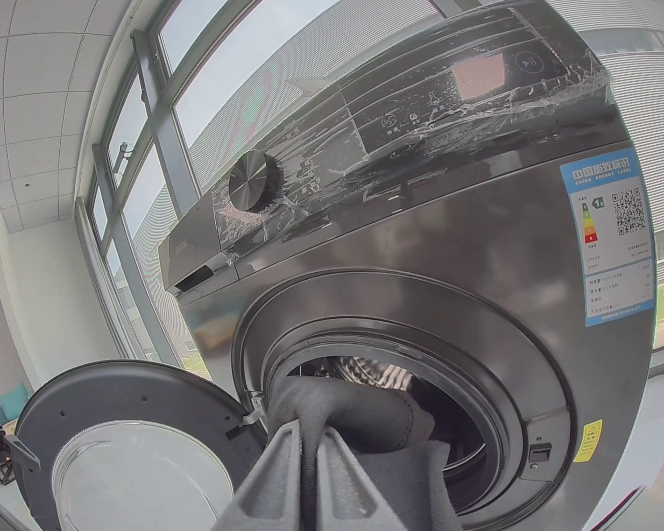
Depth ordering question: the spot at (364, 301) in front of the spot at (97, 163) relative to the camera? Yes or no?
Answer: yes
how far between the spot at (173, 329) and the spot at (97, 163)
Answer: 219.3 centimeters
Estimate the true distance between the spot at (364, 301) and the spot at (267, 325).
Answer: 13.1 centimeters
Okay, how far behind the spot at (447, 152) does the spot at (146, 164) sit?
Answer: 141.6 centimeters
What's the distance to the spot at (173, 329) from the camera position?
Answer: 186.7 centimeters
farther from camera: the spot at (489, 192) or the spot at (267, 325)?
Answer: the spot at (267, 325)
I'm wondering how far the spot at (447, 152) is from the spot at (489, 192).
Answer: 3.6 centimeters
